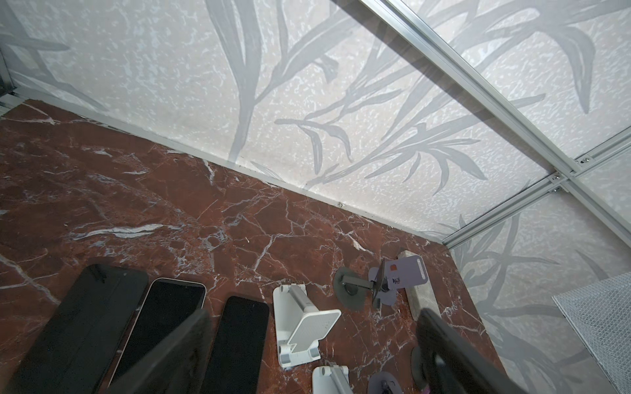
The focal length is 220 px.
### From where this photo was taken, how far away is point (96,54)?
Looks like 36.8 centimeters.

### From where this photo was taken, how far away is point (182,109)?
Looks like 44.3 centimeters.

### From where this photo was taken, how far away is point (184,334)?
Looks like 7.8 centimeters.

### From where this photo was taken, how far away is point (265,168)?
Looks like 56.0 centimeters.

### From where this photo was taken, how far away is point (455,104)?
Looks like 47.4 centimeters.

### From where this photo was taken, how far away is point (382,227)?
Looks like 66.7 centimeters.

